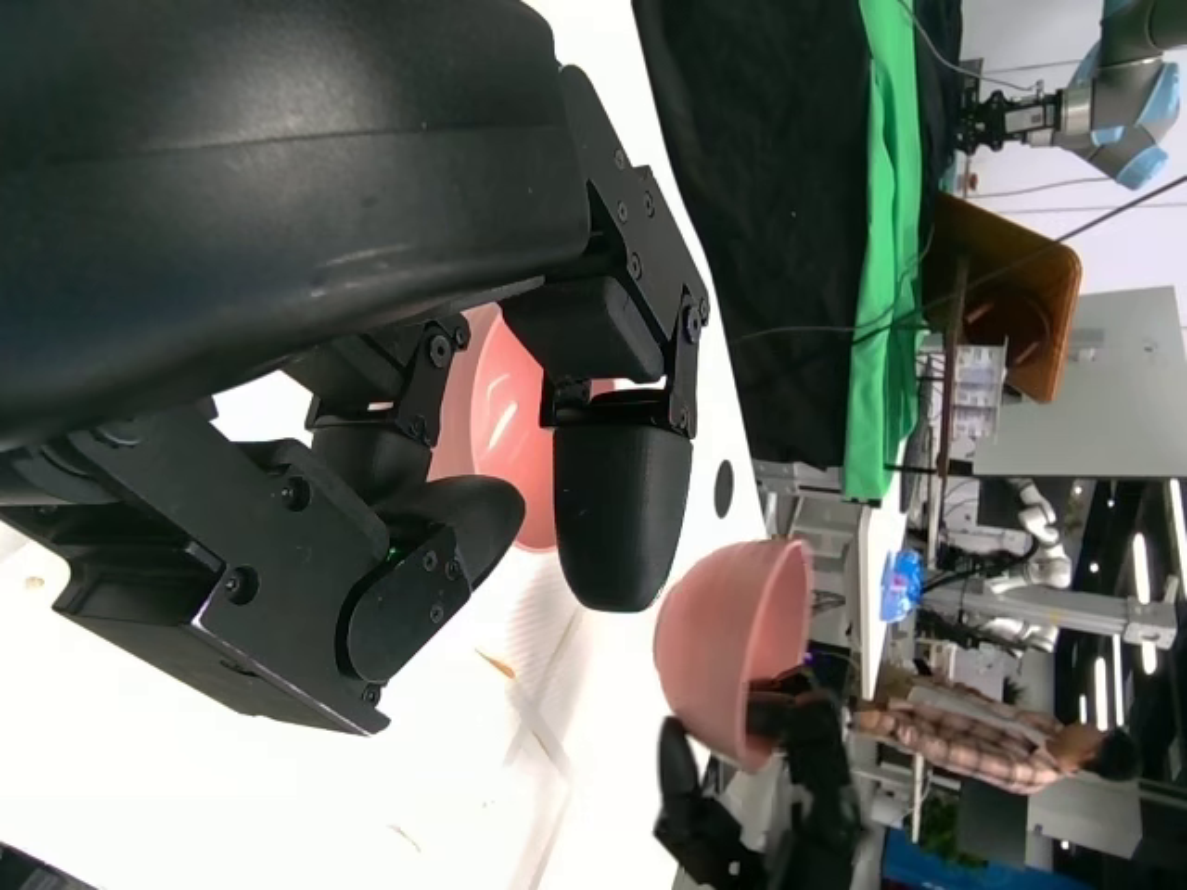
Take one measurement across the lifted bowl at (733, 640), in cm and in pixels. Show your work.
Actual size ≈ 9.9 cm
Opposite edges: (712, 749), (747, 543)
Size in the image = √((747 − 712)² + (749 − 543)²) = 209 px
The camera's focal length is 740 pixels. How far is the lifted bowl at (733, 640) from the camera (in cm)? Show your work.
Depth = focal length × actual size ÷ size in the image = 740 × 9.9 ÷ 209 = 35.1 cm
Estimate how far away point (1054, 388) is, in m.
1.052
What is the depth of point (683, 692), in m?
0.344
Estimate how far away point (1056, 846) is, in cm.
314.4
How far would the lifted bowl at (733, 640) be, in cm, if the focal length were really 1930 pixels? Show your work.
Depth = focal length × actual size ÷ size in the image = 1930 × 9.9 ÷ 209 = 91.4 cm
